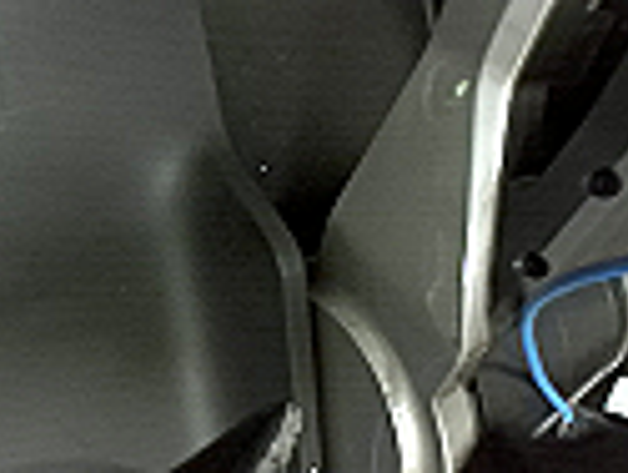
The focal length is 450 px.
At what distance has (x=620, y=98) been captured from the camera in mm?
112

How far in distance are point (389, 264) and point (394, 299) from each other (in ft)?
0.041

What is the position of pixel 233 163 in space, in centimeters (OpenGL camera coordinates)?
(-3.3, 3.0, -19.2)

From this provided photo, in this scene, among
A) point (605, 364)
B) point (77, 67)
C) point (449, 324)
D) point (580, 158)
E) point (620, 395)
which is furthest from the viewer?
point (620, 395)

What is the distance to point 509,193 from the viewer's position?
0.437ft

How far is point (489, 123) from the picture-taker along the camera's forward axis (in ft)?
0.430

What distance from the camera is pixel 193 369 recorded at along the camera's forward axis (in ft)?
0.637

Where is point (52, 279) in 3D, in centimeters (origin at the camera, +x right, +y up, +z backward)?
(-9.3, -1.5, -16.7)

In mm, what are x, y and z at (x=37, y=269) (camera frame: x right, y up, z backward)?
(-97, -12, -165)

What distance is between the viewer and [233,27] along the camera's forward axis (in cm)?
23.8

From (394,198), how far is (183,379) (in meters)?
0.118

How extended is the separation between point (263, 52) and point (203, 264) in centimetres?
12.6

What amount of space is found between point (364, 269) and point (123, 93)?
0.113 meters

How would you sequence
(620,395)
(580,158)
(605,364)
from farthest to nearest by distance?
(620,395) → (605,364) → (580,158)

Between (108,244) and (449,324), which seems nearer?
(449,324)

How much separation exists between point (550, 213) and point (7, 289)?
177 millimetres

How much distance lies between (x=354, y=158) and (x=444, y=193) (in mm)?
143

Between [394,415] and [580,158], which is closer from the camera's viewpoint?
[580,158]

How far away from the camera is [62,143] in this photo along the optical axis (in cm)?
16.7

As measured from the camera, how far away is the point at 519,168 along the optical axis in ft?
0.450

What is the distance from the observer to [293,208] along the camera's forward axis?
0.834 ft

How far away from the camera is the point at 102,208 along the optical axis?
0.175 meters

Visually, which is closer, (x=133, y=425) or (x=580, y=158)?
(x=580, y=158)
